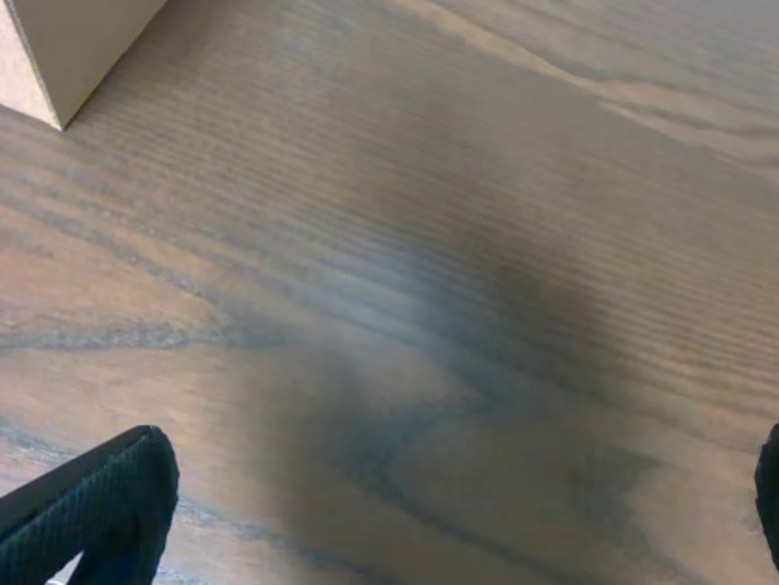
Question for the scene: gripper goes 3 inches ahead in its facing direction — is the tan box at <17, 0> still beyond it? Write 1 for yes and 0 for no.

1

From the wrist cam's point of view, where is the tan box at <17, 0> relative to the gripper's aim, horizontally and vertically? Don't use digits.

Left by five inches; up by three inches

